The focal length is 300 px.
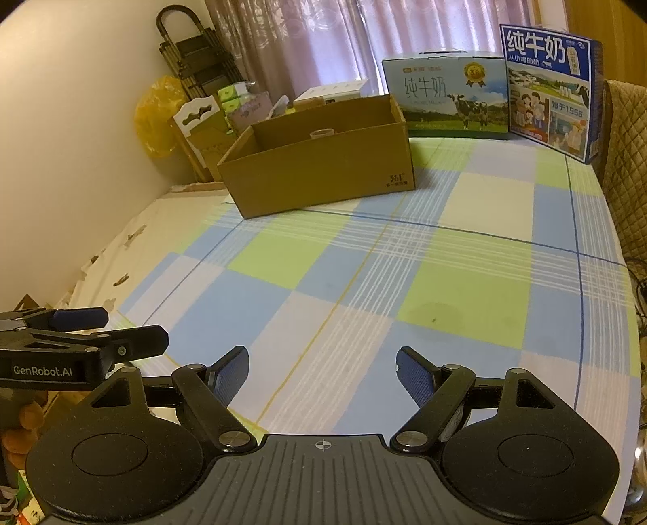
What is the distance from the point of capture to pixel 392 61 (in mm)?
504

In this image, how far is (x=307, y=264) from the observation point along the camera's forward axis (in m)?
0.429

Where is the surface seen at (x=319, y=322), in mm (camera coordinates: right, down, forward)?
(-5, 50, 350)

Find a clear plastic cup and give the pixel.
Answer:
(322, 133)

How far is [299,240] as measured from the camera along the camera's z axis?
1.549ft

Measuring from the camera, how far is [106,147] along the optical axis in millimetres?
1250

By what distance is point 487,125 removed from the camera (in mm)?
529

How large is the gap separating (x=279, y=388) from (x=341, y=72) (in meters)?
1.709

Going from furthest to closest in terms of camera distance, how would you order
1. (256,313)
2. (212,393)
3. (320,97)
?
(320,97), (256,313), (212,393)

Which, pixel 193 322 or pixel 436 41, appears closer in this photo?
pixel 193 322

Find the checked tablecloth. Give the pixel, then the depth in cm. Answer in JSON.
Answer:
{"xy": [364, 283], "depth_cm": 37.4}

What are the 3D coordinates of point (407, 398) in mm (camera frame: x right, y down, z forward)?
(79, 111, 259)

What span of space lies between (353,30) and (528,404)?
5.630 ft

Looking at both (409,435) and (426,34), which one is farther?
(426,34)

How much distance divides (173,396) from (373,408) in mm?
220

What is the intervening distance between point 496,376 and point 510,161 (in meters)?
0.448

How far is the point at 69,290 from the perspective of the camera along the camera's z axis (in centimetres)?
126.9

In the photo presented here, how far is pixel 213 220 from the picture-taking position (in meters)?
0.604

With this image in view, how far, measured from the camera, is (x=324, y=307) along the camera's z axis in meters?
0.364

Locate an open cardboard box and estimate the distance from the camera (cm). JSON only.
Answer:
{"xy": [324, 170], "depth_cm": 47.2}
